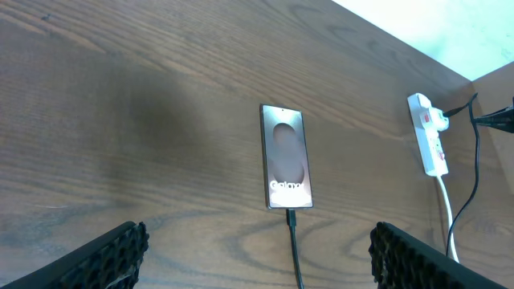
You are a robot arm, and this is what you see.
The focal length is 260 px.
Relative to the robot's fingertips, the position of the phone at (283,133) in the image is higher.
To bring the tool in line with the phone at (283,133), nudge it right.
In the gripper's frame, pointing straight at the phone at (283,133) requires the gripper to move down.
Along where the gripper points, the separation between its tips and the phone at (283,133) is 12.1 in.
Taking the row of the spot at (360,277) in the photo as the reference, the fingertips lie above it.
